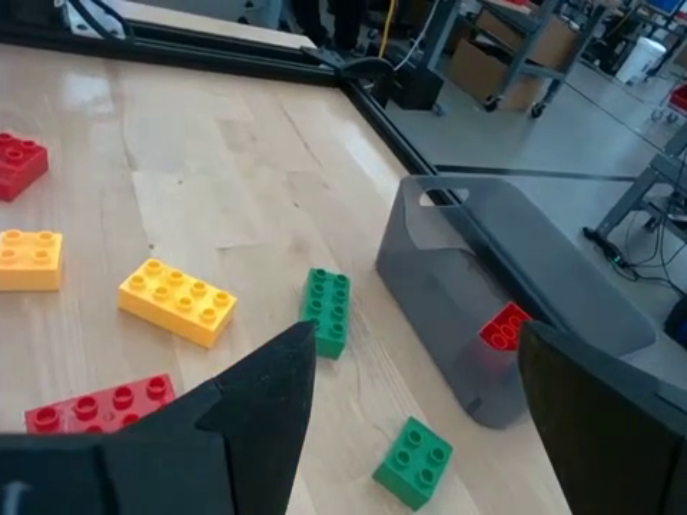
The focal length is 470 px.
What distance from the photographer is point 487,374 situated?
0.30 metres

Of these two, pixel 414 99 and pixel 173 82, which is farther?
pixel 414 99

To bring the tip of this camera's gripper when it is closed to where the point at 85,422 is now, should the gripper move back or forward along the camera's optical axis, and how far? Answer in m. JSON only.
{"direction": "forward", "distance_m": 0.117}

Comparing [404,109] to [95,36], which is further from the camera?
[404,109]

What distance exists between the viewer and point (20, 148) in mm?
341

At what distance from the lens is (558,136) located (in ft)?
11.50

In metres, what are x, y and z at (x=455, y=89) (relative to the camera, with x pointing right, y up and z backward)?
(0.859, 1.279, -3.495)

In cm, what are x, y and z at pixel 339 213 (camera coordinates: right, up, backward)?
(-0.3, 4.1, -44.2)

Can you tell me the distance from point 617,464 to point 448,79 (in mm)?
3913

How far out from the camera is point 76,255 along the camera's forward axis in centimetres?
31.5

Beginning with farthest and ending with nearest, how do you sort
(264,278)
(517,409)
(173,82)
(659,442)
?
(173,82) → (264,278) → (517,409) → (659,442)

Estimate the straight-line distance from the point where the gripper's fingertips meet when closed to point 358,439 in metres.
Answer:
0.19

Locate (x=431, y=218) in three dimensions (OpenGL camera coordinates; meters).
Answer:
(0.078, 0.035, -0.408)

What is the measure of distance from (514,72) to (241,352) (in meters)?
3.59

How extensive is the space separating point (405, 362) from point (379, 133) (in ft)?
1.13

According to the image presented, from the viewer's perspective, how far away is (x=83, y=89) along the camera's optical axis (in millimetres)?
453

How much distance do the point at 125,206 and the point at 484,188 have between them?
29.9 centimetres

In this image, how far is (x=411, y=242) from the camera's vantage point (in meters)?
0.35

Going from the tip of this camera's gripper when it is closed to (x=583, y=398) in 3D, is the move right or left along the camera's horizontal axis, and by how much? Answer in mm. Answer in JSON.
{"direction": "right", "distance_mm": 23}

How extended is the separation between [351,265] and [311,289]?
72mm

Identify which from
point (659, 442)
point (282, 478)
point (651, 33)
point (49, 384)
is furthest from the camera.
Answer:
point (651, 33)

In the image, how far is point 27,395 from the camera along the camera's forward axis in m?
0.24

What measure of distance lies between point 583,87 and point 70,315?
5152 millimetres

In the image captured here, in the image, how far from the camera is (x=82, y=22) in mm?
504

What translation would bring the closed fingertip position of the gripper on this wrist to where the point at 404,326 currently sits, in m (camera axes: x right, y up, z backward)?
(0.031, -0.035, -0.252)

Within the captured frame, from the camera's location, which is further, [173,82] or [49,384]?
[173,82]

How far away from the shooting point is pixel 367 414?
0.967 ft
